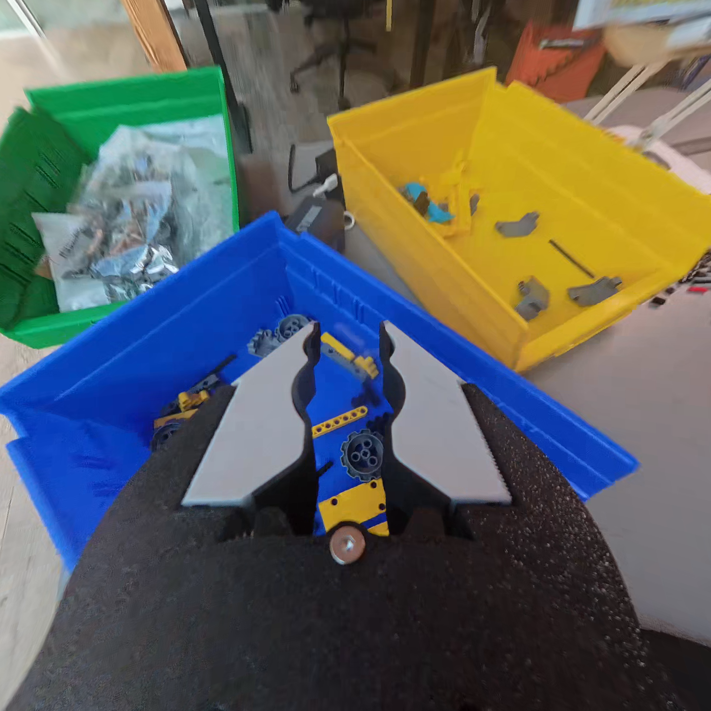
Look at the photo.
The surface at x=586, y=518 sits 0.060 m from the camera.
The surface at x=281, y=415 sits 0.083 m from the camera.
The surface at x=393, y=510 sits 0.215 m from the camera.
The surface at x=376, y=99 sits 1.816 m from the camera.
The surface at x=471, y=310 sits 0.231 m from the camera.
The surface at x=32, y=284 sits 0.269 m from the camera.
Relative to the camera, the surface at x=26, y=500 sits at a depth of 0.846 m.
